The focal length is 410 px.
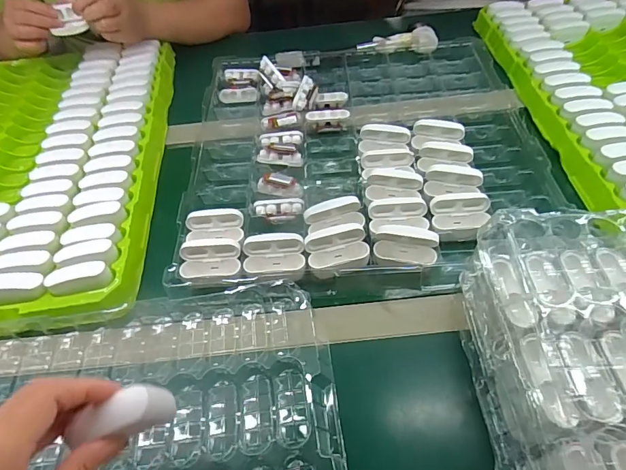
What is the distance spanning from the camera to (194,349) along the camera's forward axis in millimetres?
407

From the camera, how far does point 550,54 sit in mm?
635

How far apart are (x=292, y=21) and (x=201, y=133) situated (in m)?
1.648

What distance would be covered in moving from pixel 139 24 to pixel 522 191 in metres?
0.672

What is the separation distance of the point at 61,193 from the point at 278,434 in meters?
0.405

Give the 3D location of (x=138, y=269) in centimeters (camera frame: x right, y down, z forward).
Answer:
(-20.0, 3.9, 47.2)

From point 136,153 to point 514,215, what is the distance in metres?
0.480

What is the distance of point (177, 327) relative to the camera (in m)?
0.423

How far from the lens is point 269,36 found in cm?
89.0

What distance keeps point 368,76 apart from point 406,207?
32.2 cm

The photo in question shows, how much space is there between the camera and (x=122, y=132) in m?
0.590

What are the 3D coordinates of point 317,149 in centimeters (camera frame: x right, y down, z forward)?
(0.6, -11.9, 57.4)

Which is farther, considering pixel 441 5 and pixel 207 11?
pixel 441 5

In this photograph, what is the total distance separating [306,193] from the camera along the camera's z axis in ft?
1.747

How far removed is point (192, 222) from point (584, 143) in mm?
505

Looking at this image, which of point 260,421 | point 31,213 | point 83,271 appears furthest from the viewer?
point 31,213

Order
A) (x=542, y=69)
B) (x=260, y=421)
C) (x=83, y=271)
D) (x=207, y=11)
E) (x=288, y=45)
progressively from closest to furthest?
(x=260, y=421) < (x=83, y=271) < (x=542, y=69) < (x=207, y=11) < (x=288, y=45)

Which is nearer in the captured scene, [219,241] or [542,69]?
[219,241]

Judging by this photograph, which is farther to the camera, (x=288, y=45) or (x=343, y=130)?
(x=288, y=45)

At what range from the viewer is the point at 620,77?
2.044 ft

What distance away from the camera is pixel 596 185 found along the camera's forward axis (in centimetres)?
49.8

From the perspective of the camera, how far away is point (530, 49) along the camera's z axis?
0.648 metres

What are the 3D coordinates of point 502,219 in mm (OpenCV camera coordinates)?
(150, -12, 326)
